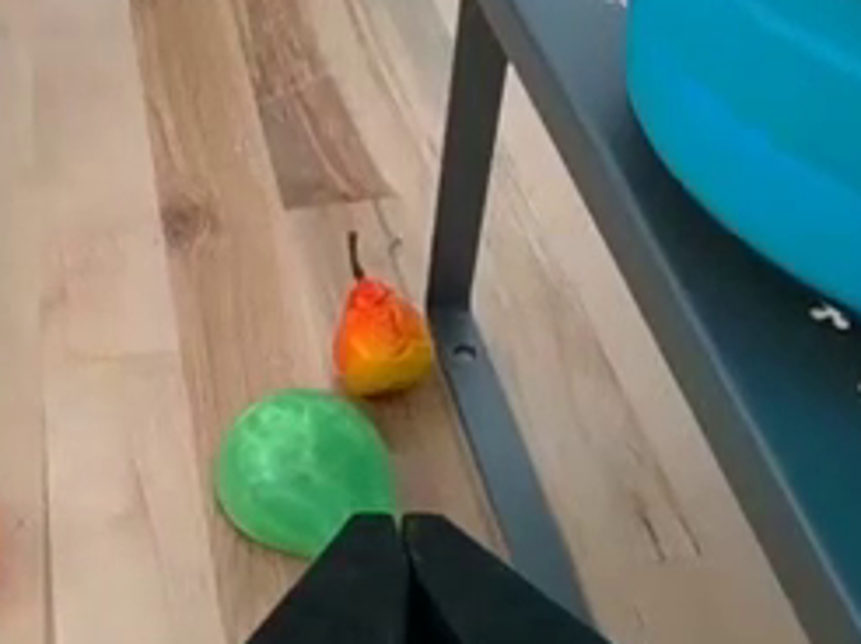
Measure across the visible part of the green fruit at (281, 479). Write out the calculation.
True size ≈ 4.7 cm
Endpoints: (226, 509), (375, 431)
Apparent size = √((375 - 226)² + (509 - 431)²) = 168 px
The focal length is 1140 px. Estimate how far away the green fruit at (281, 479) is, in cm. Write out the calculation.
Depth = focal length × true size / apparent size = 1140 × 4.7 / 168 = 31.9 cm
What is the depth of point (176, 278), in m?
0.389
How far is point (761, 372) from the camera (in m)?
0.170
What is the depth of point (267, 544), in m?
0.315
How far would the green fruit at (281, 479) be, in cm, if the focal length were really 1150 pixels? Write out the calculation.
Depth = focal length × true size / apparent size = 1150 × 4.7 / 168 = 32.2 cm
